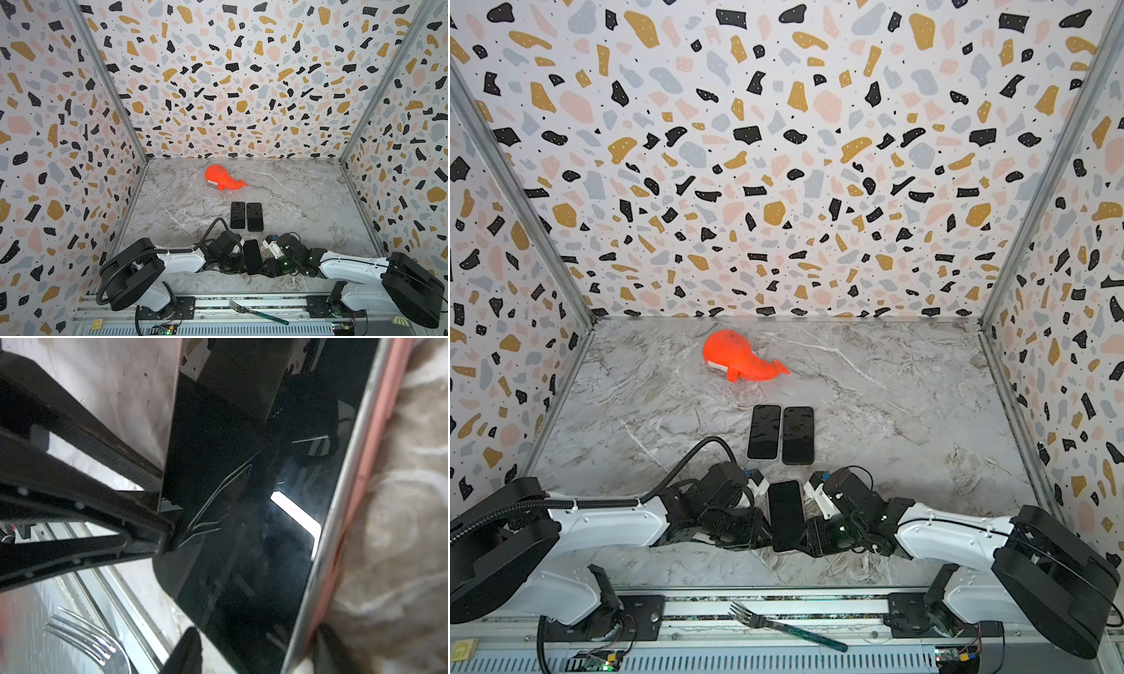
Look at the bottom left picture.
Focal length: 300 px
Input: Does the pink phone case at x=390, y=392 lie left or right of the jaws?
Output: Right.
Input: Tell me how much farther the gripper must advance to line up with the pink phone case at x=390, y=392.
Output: 0.9 centimetres.
